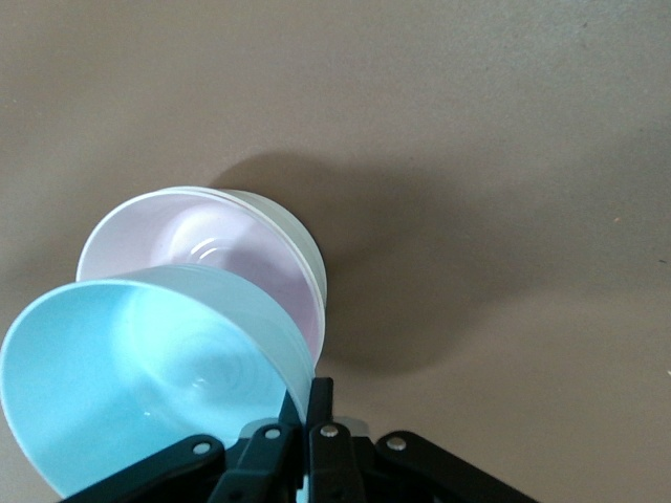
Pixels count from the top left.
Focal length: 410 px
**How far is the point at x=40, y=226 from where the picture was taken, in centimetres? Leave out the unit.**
25.1

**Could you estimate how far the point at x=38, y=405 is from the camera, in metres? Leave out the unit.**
0.146

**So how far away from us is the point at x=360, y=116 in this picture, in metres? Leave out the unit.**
0.186

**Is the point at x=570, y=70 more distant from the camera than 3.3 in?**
Yes.

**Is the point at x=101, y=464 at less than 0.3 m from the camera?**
Yes.

